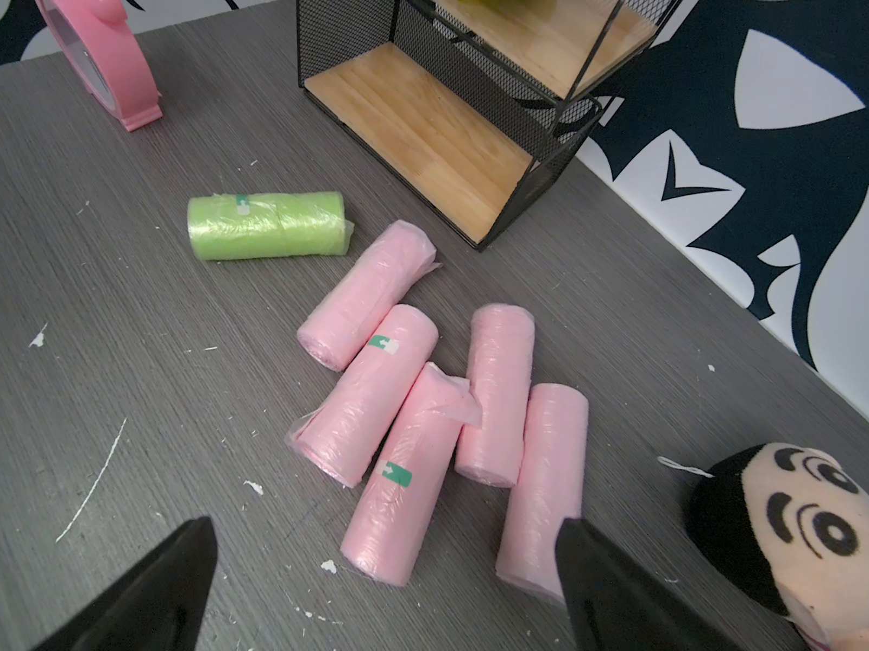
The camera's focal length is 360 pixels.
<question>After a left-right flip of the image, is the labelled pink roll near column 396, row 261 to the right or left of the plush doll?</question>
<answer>Right.</answer>
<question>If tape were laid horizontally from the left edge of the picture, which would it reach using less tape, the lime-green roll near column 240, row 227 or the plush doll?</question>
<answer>The lime-green roll.</answer>
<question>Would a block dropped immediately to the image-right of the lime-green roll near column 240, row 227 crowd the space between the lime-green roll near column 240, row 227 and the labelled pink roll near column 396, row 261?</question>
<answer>Yes.</answer>
